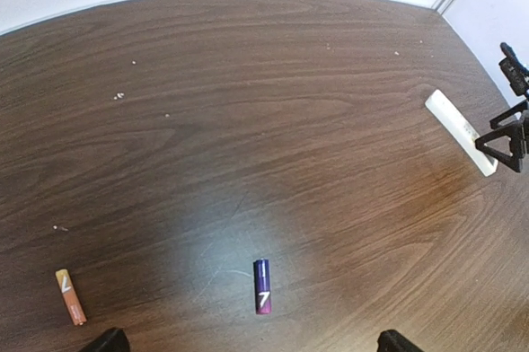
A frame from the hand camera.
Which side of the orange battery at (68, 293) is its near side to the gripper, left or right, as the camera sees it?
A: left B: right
B: right
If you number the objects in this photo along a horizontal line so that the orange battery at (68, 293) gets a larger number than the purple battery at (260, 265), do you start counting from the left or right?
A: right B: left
A: right
